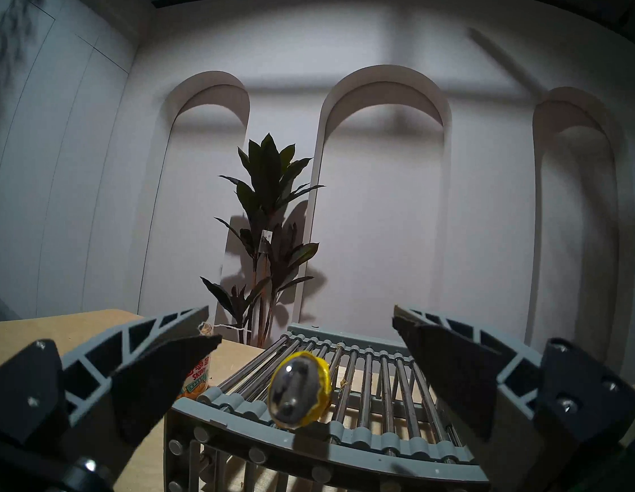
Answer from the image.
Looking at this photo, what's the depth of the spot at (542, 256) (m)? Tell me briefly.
It's roughly 1.56 m from the lens.
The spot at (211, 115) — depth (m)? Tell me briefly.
Approximately 2.02 m.
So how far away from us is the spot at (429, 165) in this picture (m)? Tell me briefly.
Close to 1.72 m.
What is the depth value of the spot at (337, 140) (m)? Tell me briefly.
Depth: 1.84 m.
